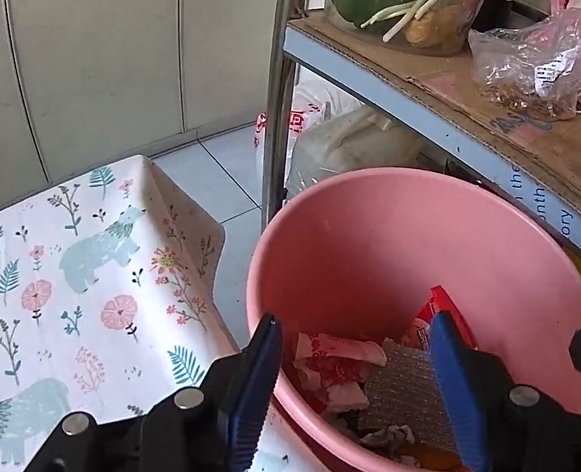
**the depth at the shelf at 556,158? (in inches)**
10.7

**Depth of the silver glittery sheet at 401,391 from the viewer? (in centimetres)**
31.6

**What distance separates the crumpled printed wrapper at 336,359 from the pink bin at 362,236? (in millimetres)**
112

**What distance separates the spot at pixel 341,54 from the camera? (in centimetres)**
40.6

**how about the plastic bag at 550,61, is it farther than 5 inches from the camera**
yes

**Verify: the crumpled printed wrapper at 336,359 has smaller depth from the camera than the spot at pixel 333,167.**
yes

